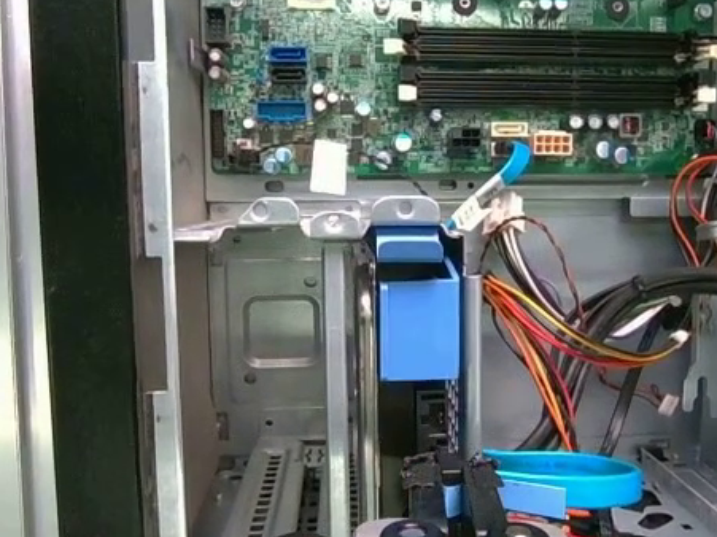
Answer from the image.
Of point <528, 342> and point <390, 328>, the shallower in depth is point <390, 328>.
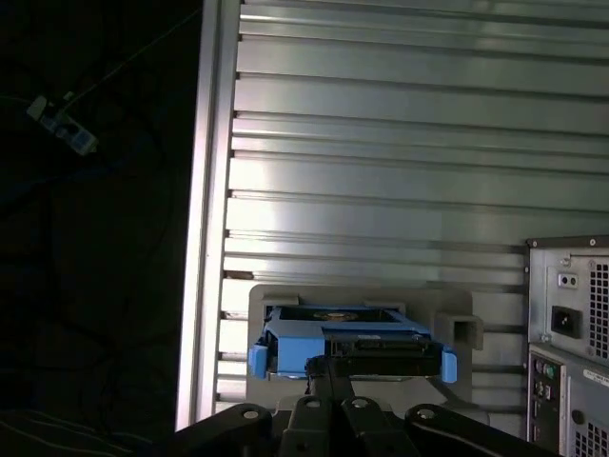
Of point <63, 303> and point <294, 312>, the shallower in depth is point <294, 312>.
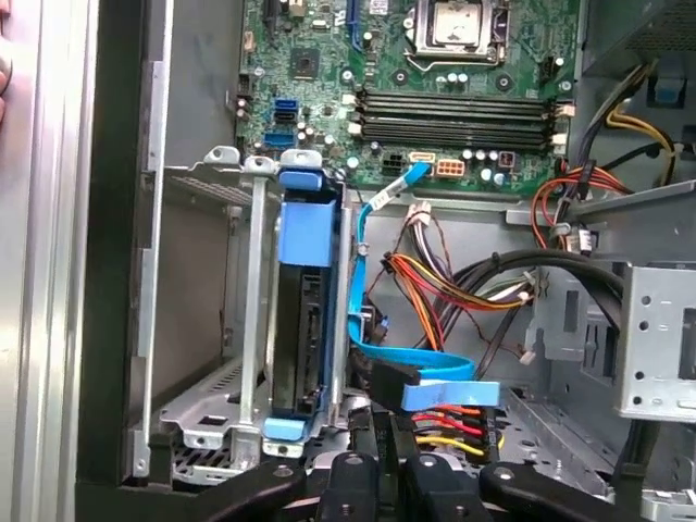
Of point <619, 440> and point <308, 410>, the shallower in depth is point <308, 410>.
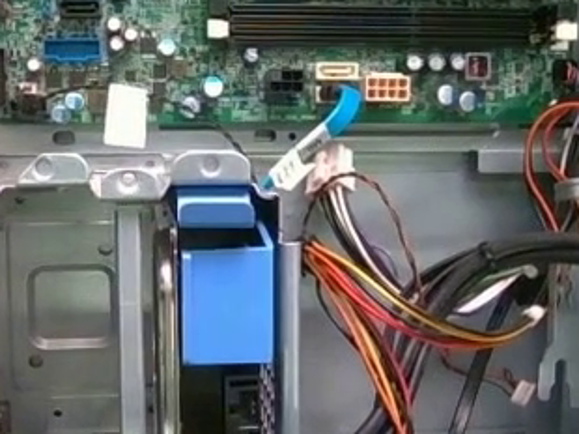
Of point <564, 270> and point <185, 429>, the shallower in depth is point <185, 429>.
